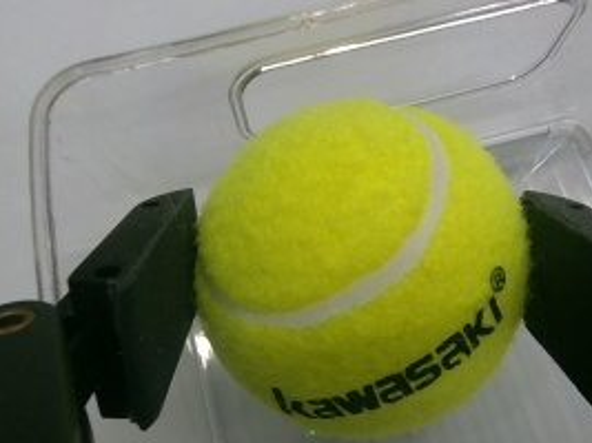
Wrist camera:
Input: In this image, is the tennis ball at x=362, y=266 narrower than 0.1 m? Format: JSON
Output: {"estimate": true}
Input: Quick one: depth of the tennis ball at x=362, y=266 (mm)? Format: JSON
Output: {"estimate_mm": 63}
